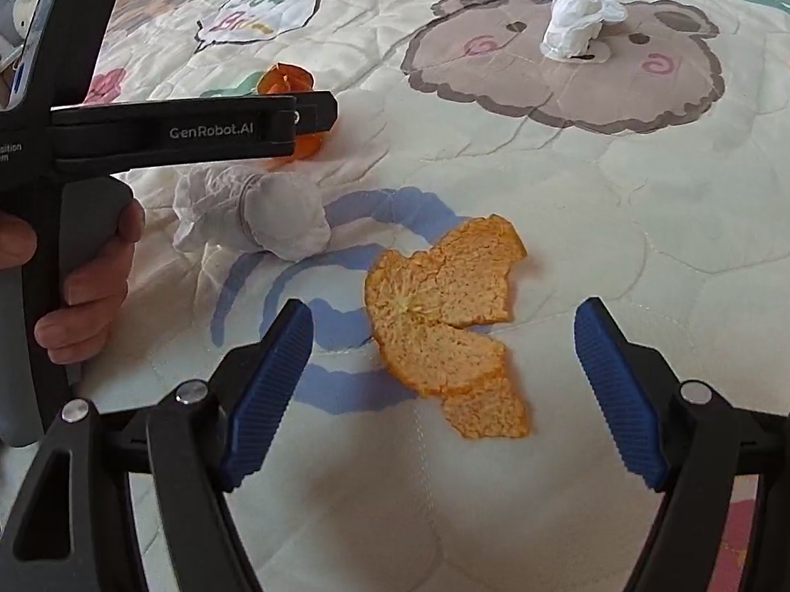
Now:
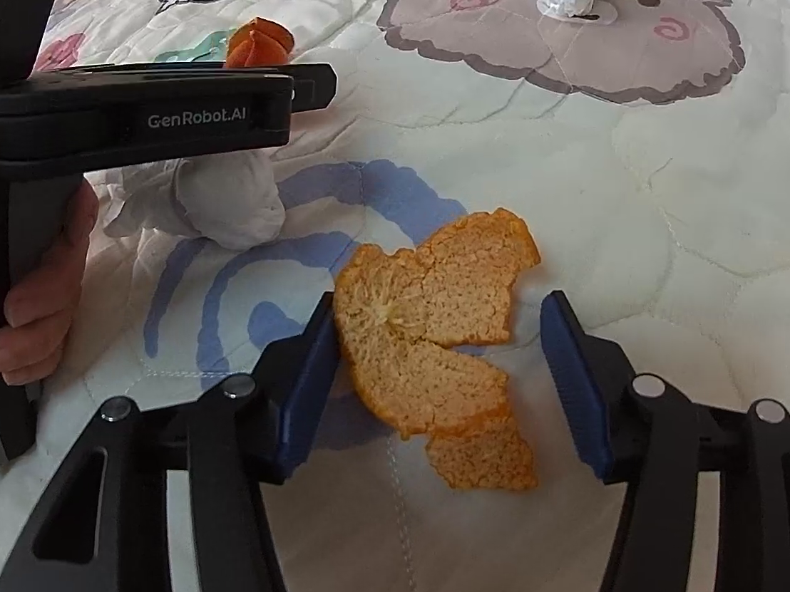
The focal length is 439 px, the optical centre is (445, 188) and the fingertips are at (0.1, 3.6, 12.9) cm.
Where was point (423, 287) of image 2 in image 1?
[437, 280]
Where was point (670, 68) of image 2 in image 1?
[655, 100]
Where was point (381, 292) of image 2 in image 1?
[403, 287]
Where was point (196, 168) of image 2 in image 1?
[259, 194]
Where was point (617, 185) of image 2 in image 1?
[601, 201]
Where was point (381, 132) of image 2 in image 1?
[408, 164]
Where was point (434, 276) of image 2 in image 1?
[445, 271]
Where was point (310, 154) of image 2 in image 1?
[350, 182]
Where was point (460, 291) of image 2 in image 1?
[467, 282]
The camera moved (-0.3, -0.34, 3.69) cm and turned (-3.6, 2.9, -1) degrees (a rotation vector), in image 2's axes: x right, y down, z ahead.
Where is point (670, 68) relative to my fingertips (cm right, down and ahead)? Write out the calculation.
Match in image 1: (655, 100)
Lens distortion: too large to triangulate
Depth ≈ 19.2 cm
Right of the camera ≈ 11.2 cm
Down from the camera ≈ -6.0 cm
From the fingertips = (right, down, depth) − fingertips = (11.2, -6.0, 19.2) − (0.1, 3.6, 12.9) = (11.1, -9.6, 6.3) cm
Is that point where the fingertips would close? no
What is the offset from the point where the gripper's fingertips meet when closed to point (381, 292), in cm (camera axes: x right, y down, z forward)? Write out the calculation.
Match in image 1: (403, 287)
Lens distortion: small
With the camera's turn undone = (403, 287) rotated by (3.6, -2.9, 1) degrees = (380, 258)
Disparity in y = 258 − 292 = -34 px
Pixels from centre = 258 − 188 = 70 px
Depth = (focal length × move down − pixels from centre × move ahead) / disparity = (439 × (-0.34) − 70 × 3.69) / (-34) = (-149.26 − 258.3) / (-34) = -407.56 / (-34) = 12.0 cm
Right of the camera = (x − centre x) × depth / focal length = (381 − 445) × 12.0 / 439 = -1.7 cm
Down from the camera = (y − centre y) × depth / focal length = (292 − 188) × 12.0 / 439 = 2.8 cm
From the fingertips = (right, down, depth) − fingertips = (-1.7, 2.8, 12.0) − (0.1, 3.6, 12.9) = (-1.8, -0.8, -0.9) cm
Is that point where the fingertips would close? yes
